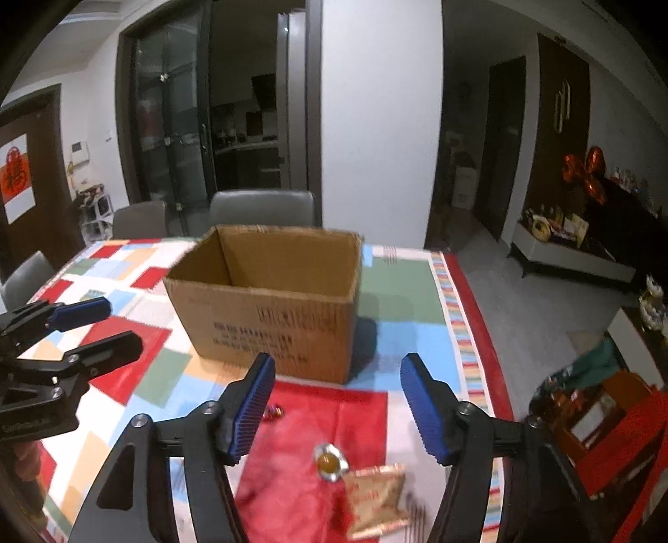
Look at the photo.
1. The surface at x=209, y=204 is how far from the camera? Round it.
The z-distance from the camera to the surface at x=209, y=204 is 5 feet.
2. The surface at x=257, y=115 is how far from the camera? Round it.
The z-distance from the camera to the surface at x=257, y=115 is 10 feet.
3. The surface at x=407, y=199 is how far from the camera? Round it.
The z-distance from the camera to the surface at x=407, y=199 is 4 feet.
